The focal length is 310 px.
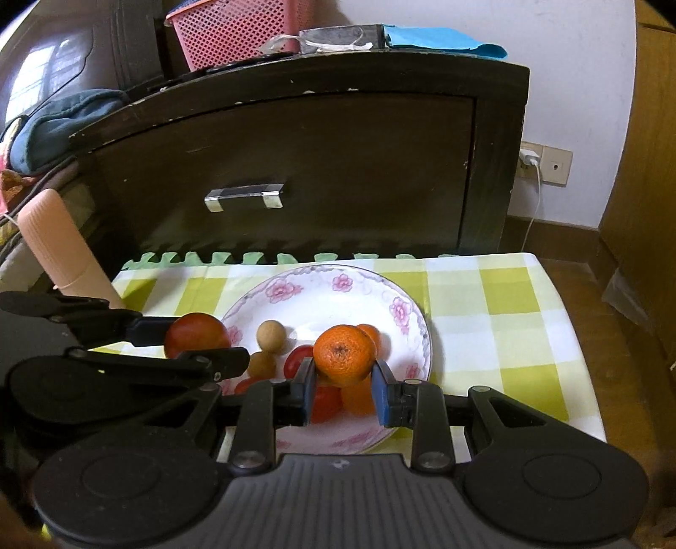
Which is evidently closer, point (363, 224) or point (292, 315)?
point (292, 315)

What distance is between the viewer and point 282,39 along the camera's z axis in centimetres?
26.0

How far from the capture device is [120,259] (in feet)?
1.393

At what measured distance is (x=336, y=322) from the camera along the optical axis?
11.33 inches

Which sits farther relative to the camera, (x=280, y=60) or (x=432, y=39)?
(x=432, y=39)

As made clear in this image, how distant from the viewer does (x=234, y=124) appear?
0.864 ft

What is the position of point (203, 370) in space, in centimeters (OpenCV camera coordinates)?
(-6.4, 3.6, 13.2)

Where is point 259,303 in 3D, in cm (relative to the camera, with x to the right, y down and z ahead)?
(-7.8, 0.9, 29.3)

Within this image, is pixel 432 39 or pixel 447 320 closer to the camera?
pixel 447 320

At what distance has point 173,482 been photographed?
4.5cm

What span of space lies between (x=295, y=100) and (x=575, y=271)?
2.739 ft

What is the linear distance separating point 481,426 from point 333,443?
15.6 centimetres

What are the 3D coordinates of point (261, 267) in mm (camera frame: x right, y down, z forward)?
(-93, -30, 359)

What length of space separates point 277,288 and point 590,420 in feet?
1.030

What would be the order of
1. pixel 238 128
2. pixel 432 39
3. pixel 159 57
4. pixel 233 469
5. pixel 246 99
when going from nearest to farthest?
pixel 233 469, pixel 246 99, pixel 238 128, pixel 432 39, pixel 159 57

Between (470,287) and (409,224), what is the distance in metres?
0.091

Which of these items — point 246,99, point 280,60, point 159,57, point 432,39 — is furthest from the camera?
point 159,57

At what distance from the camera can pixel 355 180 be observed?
293 mm

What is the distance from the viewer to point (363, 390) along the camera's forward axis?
8.26 inches

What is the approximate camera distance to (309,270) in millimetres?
302

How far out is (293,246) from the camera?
1.202 feet

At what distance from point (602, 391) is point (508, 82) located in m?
0.628

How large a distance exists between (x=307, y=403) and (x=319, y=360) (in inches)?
1.40
